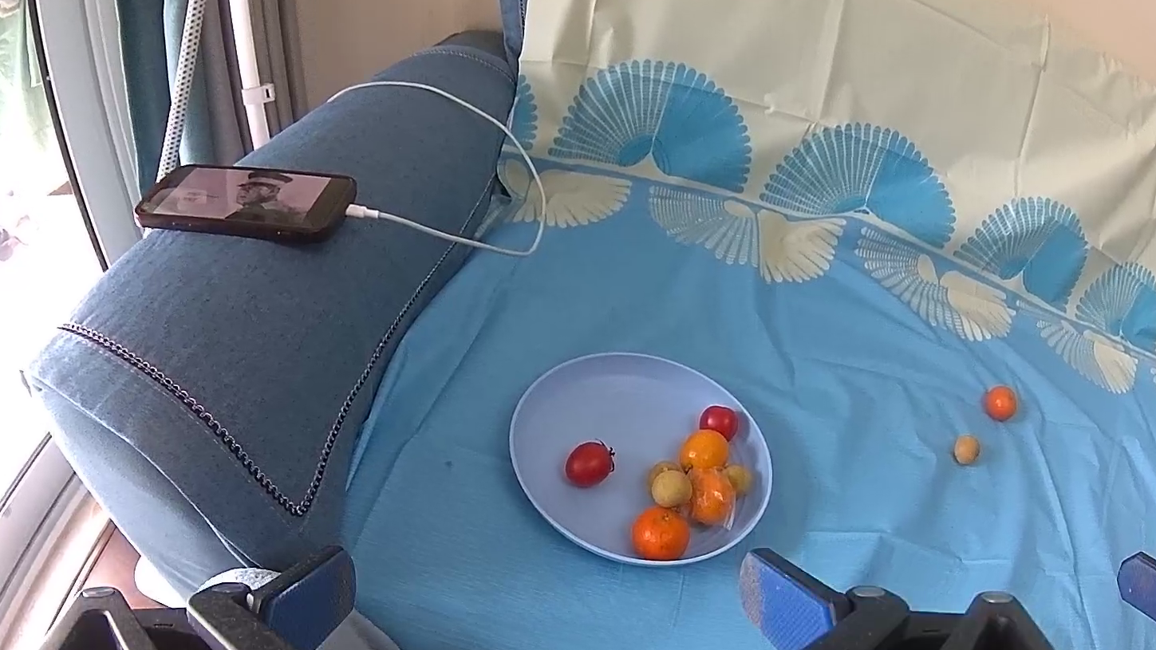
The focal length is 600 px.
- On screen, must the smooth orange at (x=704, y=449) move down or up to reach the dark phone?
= up
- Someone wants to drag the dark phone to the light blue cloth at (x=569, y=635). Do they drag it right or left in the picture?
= right
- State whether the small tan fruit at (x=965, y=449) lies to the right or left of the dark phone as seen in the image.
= right
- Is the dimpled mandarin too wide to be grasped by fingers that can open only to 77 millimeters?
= no
